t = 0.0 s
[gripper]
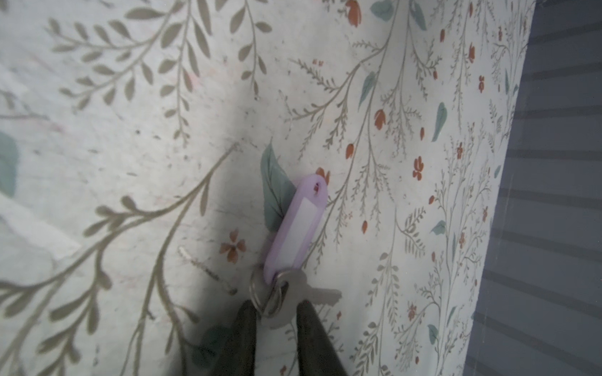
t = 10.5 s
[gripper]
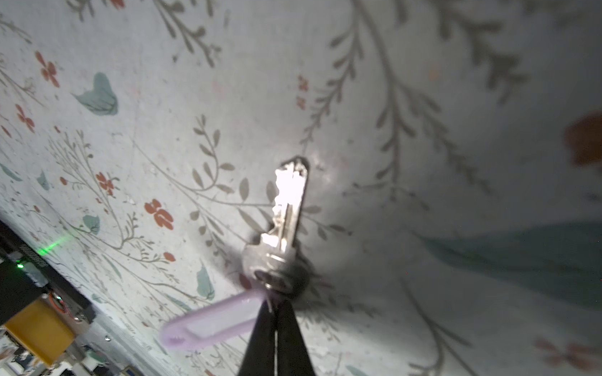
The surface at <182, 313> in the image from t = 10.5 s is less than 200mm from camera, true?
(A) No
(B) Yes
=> (B) Yes
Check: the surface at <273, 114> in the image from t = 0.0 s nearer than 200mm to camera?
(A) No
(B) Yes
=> (B) Yes
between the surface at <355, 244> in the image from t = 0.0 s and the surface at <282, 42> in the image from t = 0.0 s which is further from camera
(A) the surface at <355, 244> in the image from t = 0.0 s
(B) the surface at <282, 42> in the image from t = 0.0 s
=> (A) the surface at <355, 244> in the image from t = 0.0 s
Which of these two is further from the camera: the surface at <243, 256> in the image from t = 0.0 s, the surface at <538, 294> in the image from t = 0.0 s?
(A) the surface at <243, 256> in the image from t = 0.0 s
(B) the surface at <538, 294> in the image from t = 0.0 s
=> (B) the surface at <538, 294> in the image from t = 0.0 s
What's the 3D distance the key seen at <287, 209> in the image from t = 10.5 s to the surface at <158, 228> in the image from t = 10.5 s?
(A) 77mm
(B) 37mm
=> (A) 77mm
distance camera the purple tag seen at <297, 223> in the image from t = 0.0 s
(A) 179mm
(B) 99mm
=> (B) 99mm
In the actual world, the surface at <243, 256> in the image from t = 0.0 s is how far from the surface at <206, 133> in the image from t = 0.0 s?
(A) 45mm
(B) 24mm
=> (A) 45mm
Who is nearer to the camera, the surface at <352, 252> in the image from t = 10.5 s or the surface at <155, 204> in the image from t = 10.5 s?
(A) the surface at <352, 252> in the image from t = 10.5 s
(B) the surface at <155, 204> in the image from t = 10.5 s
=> (A) the surface at <352, 252> in the image from t = 10.5 s
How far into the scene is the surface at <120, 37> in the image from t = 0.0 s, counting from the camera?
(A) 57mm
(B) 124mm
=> (A) 57mm
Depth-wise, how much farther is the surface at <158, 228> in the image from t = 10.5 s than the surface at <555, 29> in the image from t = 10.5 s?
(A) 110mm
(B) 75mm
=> (B) 75mm
